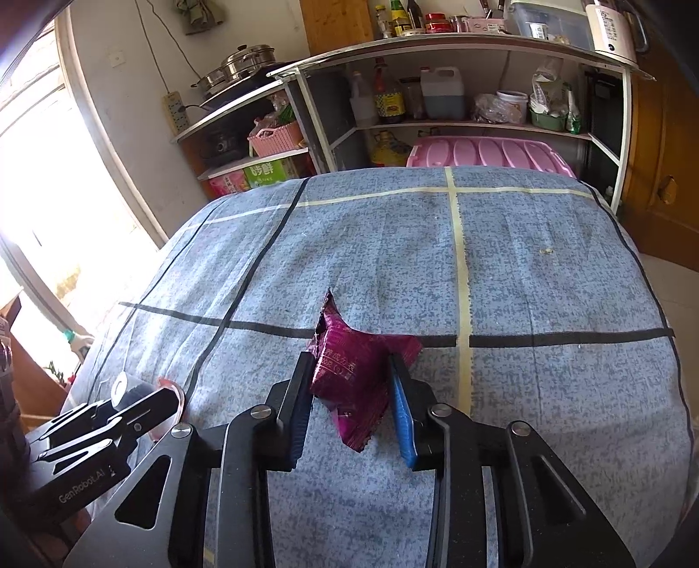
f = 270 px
<question>Looking at this photo, what's the depth of the point at column 470, row 423, in cm?</question>
<answer>6.8 centimetres</answer>
<question>From the camera's viewpoint, is the pink plastic lid seen at column 489, row 153 closer in than the pink basket seen at column 275, row 137?</question>
<answer>yep</answer>
<question>Distance of the blue-grey mottled cloth seen at column 545, row 284 from the lens, in cm?</question>
<answer>13.1 centimetres</answer>
